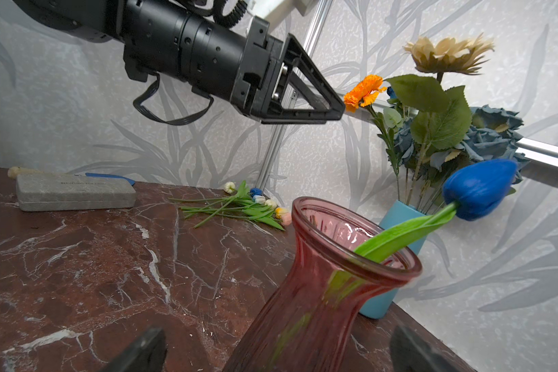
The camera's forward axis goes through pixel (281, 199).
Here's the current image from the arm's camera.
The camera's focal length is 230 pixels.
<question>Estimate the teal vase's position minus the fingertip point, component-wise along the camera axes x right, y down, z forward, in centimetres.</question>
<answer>(22.7, -3.8, 32.0)</answer>
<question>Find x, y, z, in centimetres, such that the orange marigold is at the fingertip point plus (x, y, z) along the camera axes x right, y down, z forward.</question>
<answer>(16.6, -24.4, 32.0)</answer>
